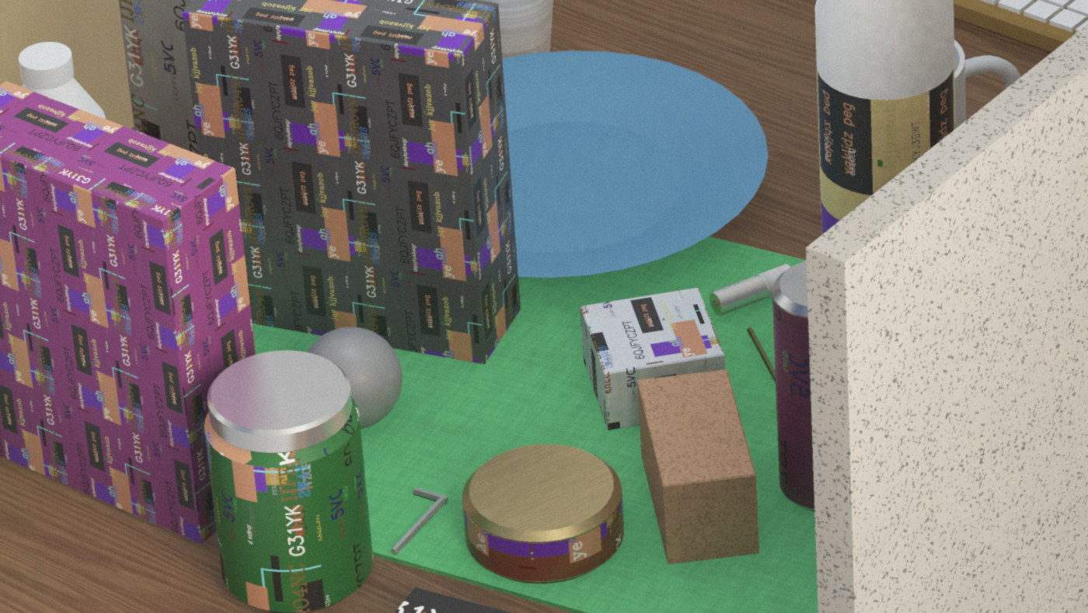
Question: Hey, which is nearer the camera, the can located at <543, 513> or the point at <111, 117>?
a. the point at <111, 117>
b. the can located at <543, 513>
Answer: b. the can located at <543, 513>

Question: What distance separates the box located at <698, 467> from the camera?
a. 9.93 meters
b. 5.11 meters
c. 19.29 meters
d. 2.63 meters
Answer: d. 2.63 meters

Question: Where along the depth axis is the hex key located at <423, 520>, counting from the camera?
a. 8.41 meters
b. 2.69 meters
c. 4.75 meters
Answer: b. 2.69 meters

